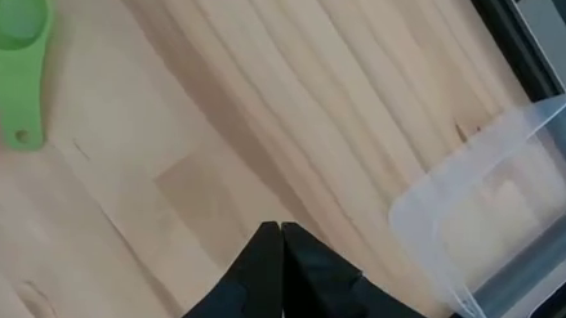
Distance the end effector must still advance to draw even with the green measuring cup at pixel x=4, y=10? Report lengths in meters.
0.234 meters
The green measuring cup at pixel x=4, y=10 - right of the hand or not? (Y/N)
N
